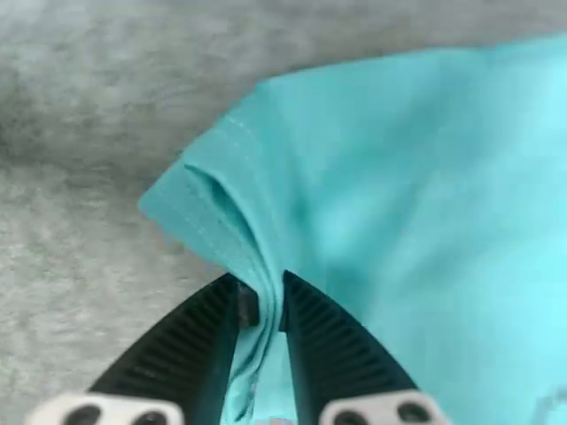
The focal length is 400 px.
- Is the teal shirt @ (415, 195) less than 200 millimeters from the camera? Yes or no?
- yes
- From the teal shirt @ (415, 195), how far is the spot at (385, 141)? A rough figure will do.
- 22 millimeters
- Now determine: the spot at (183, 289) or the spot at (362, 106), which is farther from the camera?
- the spot at (183, 289)
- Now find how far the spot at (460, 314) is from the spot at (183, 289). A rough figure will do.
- 105 millimeters
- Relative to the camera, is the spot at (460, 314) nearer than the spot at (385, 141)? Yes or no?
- no
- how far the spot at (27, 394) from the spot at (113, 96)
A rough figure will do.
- 135 millimeters
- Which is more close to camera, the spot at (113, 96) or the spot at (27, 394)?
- the spot at (113, 96)
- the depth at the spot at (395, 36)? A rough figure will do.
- 118 millimeters
